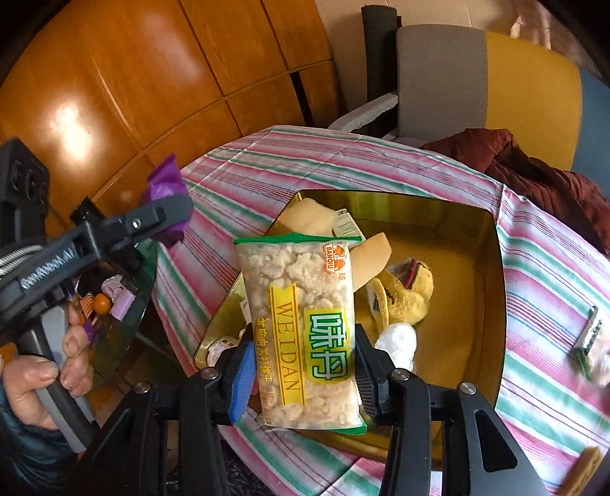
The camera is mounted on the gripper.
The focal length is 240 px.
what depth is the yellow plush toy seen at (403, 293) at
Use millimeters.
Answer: About 199mm.
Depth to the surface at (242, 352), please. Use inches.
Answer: It's about 3.7in away.
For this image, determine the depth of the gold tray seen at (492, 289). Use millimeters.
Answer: Close to 187mm.
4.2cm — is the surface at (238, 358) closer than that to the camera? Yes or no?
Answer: No.
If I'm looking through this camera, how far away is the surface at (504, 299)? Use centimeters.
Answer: Around 15.2cm.
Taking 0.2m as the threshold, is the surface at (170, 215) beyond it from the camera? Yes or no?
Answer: No.
